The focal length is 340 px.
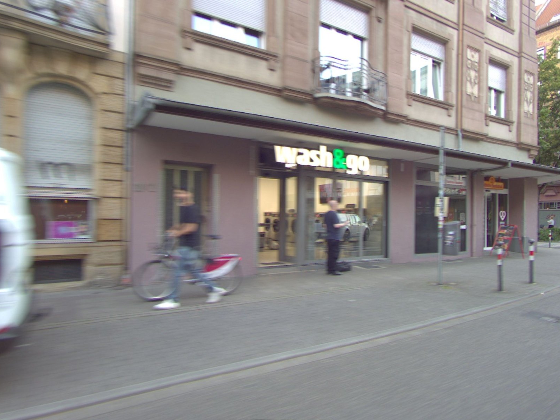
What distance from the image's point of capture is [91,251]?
20.1 feet

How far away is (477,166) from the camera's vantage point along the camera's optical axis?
1220 centimetres

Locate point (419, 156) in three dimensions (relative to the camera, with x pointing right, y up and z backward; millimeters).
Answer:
(4086, 1515, -10350)

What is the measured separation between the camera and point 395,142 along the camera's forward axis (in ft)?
28.7

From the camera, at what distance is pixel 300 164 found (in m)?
8.55

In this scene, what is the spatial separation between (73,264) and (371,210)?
26.4ft

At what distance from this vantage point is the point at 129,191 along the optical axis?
21.2 ft

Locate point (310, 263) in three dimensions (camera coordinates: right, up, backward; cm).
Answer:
(78, -129, -867)

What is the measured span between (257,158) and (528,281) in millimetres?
6684

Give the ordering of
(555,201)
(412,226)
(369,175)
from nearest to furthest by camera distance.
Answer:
(369,175) → (412,226) → (555,201)

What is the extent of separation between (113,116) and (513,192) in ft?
49.7

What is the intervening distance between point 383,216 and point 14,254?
913 cm

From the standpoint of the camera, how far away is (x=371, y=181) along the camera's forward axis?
10.8 m

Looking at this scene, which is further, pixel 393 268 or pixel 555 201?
pixel 555 201

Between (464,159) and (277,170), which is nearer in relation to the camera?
(277,170)

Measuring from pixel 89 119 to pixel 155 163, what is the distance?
1.42 m

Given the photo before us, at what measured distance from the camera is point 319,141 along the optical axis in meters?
8.27

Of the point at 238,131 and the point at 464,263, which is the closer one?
the point at 238,131

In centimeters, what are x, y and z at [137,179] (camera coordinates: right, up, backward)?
(-271, 56, -646)

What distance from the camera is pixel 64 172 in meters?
6.18

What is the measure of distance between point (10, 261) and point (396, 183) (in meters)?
9.56

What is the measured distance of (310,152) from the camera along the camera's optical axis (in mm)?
8079

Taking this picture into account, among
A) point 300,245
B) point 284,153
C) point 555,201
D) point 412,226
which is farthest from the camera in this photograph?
point 555,201
